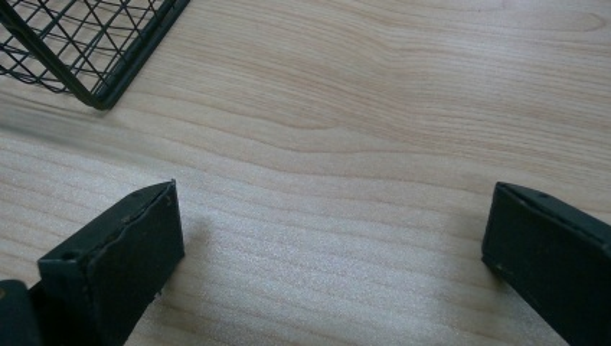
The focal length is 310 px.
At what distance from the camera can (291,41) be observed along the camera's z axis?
137 millimetres

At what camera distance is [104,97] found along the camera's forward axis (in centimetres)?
11.9

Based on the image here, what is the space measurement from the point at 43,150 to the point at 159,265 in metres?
0.08

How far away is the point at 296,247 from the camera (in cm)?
9.8

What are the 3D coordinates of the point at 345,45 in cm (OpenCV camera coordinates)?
(1.7, -5.5, 13.6)

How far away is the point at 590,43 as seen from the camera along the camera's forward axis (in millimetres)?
135

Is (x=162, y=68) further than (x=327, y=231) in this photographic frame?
Yes

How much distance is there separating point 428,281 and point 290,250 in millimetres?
42

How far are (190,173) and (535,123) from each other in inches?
5.08

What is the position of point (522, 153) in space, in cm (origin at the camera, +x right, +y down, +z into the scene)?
(7.9, -0.7, 11.2)

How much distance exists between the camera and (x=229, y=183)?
107mm

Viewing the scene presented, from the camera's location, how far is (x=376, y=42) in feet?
0.45

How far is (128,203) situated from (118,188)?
44mm

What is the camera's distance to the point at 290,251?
9.7 cm

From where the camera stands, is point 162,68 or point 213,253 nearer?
point 213,253

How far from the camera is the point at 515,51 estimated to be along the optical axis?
0.13 m
